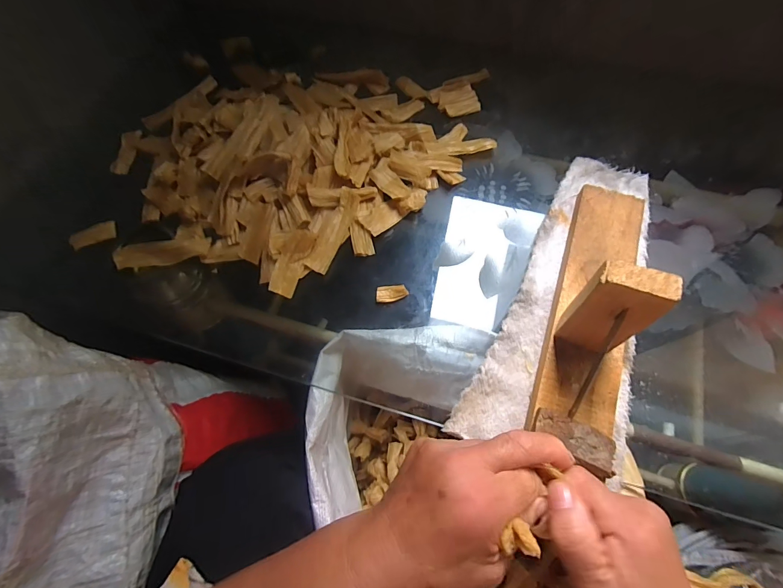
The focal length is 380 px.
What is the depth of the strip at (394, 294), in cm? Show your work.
Edge pixels: (375, 296), (409, 292)
True size ≈ 3.2 cm
Size in pixels = √((409 - 375)² + (296 - 292)²) = 34 px
Distance = focal length · true size / size in pixels = 380 · 3.2 / 34 = 35.8 cm
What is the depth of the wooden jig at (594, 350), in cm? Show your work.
Edge pixels: (642, 200), (579, 464)
True size ≈ 21.0 cm
Size in pixels = √((642 - 579)² + (464 - 200)²) = 271 px
Distance = focal length · true size / size in pixels = 380 · 21.0 / 271 = 29.4 cm
